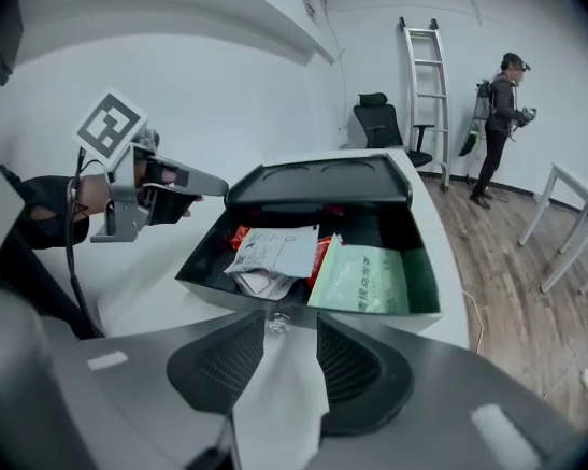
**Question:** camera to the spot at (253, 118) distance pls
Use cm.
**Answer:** 64.3

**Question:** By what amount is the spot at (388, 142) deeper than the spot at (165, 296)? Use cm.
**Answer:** 129.8

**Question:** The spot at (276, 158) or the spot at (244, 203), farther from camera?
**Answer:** spot at (276, 158)

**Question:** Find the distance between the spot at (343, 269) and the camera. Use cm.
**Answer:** 16.2

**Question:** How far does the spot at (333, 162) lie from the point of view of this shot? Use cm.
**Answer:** 27.1

